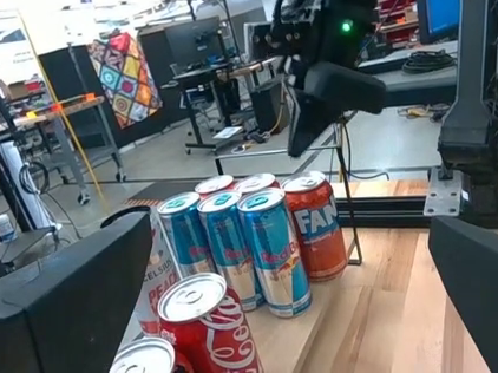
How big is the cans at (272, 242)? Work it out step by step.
Physical size ≈ 14.0 cm
Edges: (259, 191), (293, 315)
Size in pixels = √((293 - 259)² + (315 - 191)²) = 129 px
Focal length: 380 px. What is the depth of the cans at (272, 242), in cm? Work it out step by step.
Depth = focal length × physical size / size in pixels = 380 × 14.0 / 129 = 41.2 cm
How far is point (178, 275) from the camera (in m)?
0.418
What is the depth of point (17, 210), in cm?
306.3
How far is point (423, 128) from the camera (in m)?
3.507
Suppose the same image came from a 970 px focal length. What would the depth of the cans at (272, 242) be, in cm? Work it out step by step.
Depth = focal length × physical size / size in pixels = 970 × 14.0 / 129 = 105.3 cm
